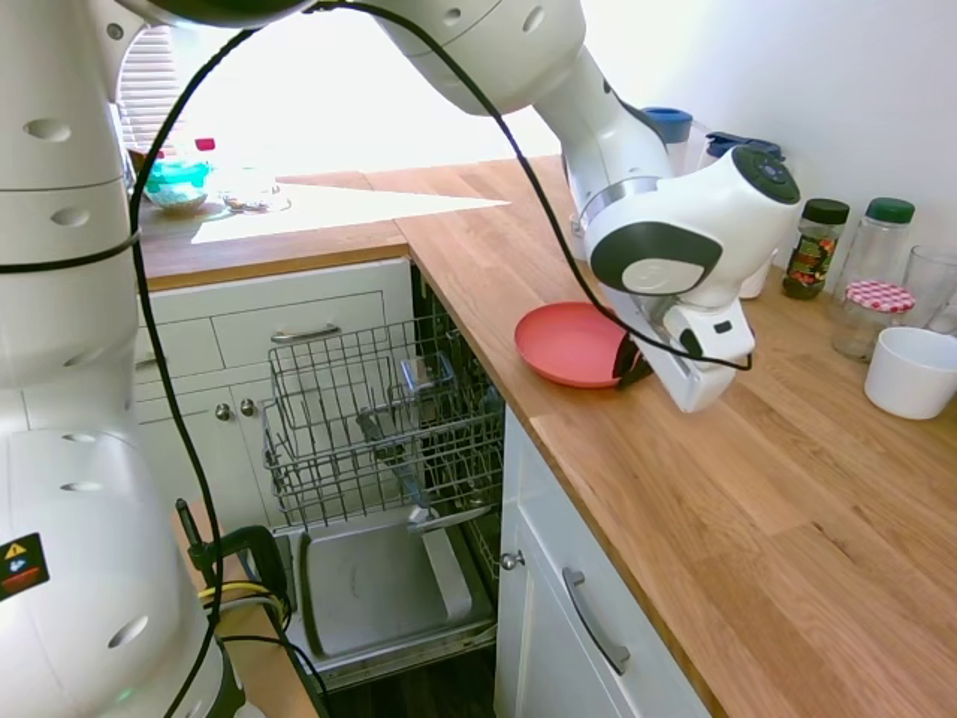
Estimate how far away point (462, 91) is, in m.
0.348
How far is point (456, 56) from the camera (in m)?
0.323
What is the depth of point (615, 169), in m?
0.505
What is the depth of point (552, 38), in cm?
32.6
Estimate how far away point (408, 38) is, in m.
0.326
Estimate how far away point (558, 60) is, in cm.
33.9
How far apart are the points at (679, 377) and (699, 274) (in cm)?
15.6
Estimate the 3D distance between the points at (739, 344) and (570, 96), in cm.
28.6
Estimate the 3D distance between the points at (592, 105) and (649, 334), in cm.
26.2
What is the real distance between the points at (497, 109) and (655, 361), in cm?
38.0
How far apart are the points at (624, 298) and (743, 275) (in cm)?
16.7
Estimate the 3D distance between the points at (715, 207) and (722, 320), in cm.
14.2
